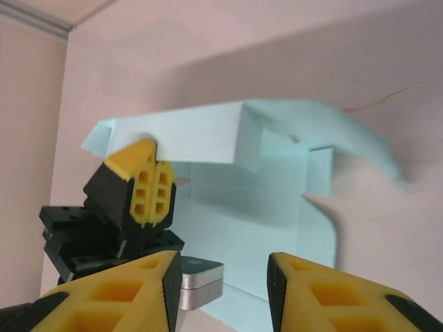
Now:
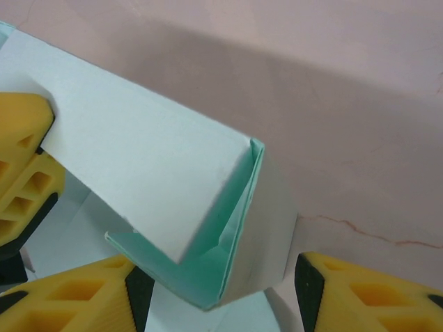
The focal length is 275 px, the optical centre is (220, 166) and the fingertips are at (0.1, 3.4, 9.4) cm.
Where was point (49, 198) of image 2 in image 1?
[172, 186]
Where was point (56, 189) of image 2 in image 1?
[173, 181]
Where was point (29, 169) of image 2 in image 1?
[157, 172]
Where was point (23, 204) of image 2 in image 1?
[162, 193]
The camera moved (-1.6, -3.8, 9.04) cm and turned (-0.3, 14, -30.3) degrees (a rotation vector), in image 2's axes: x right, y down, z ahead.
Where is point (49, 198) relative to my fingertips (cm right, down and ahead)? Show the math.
Match in image 1: (172, 186)
Lens distortion: small
Without the rotation = (172, 186) rotated by (0.3, -14, 30.3) degrees = (98, 139)
Shift in y = 139 - 198 = -59 px
Pixels from centre = 139 - 166 = -27 px
Depth = (focal length × move down - pixels from centre × move ahead) / shift = (275 × (-3.8) - (-27) × 9.04) / (-59) = (-1045 - (-244.08)) / (-59) = -800.92 / (-59) = 13.6 cm
Right of the camera = (x - centre x) × depth / focal length = (49 - 220) × 13.6 / 275 = -8.5 cm
Down from the camera = (y - centre y) × depth / focal length = (198 - 166) × 13.6 / 275 = 1.6 cm
From the fingertips = (right, down, depth) - fingertips = (-8.5, 1.6, 13.6) - (0.1, 3.4, 9.4) = (-8.6, -1.8, 4.2) cm
Between the fingers? no
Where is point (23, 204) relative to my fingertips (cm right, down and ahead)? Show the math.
Match in image 1: (162, 193)
Lens distortion: small
Without the rotation = (162, 193) rotated by (0.3, -14, 30.3) degrees = (84, 140)
Shift in y = 140 - 204 = -64 px
Pixels from centre = 140 - 166 = -26 px
Depth = (focal length × move down - pixels from centre × move ahead) / shift = (275 × (-3.8) - (-26) × 9.04) / (-64) = (-1045 - (-235.04)) / (-64) = -809.96 / (-64) = 12.7 cm
Right of the camera ≈ -9.3 cm
Down from the camera ≈ 1.8 cm
From the fingertips = (right, down, depth) - fingertips = (-9.3, 1.8, 12.7) - (0.1, 3.4, 9.4) = (-9.4, -1.6, 3.3) cm
Between the fingers? no
